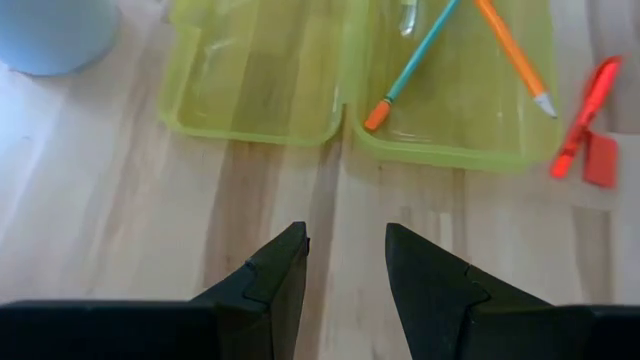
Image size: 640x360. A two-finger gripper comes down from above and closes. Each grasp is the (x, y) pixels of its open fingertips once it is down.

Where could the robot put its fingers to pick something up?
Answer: [[276, 161], [277, 126]]

